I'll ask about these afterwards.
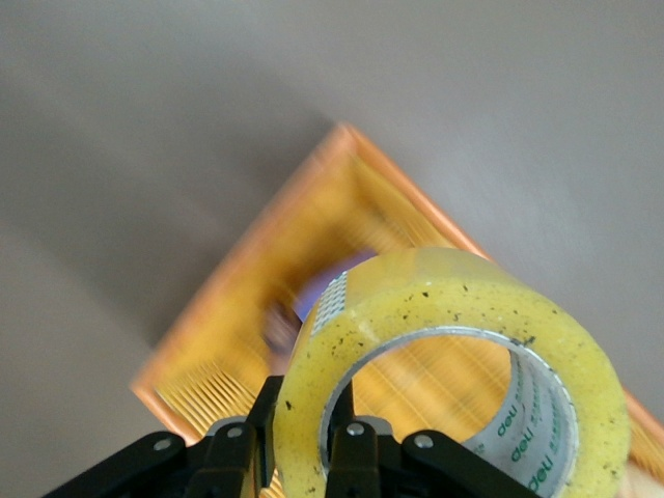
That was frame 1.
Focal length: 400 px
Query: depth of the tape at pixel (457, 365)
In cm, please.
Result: Approximately 35.1 centimeters
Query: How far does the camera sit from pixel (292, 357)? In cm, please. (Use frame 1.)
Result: Approximately 13.0 centimeters
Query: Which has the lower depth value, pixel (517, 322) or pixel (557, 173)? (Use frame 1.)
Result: Pixel (517, 322)
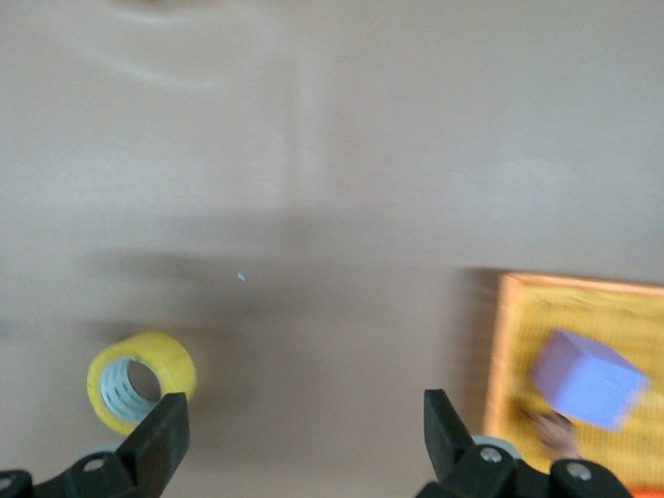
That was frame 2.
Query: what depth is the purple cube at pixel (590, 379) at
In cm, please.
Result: Approximately 36.1 centimeters
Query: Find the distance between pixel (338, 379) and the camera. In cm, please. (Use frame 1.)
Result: Approximately 11.7 centimeters
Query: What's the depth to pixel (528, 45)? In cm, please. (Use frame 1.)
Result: Approximately 30.1 centimeters
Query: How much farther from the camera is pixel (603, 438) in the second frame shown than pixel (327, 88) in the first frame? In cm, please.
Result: 9.6 centimeters
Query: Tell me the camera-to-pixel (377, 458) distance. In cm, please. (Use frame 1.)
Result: Approximately 10.2 centimeters
